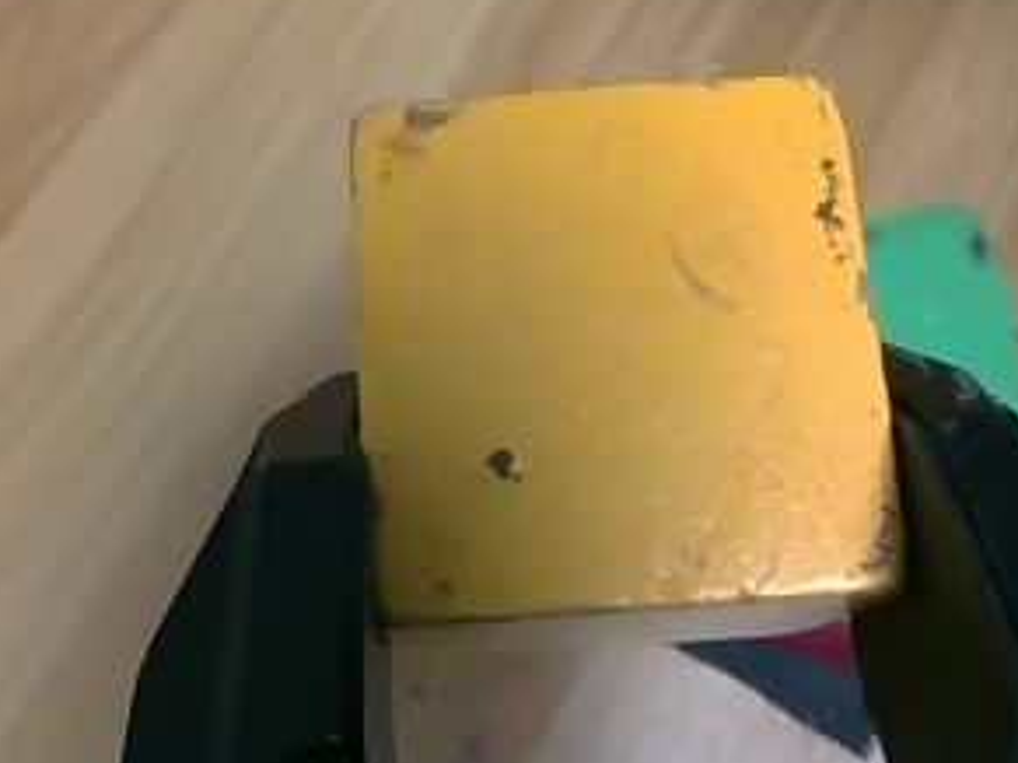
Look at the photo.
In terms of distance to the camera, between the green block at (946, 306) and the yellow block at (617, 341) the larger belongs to the green block.
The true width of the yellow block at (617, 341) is 3.8 cm.
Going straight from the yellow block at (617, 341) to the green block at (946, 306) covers 18.1 cm.
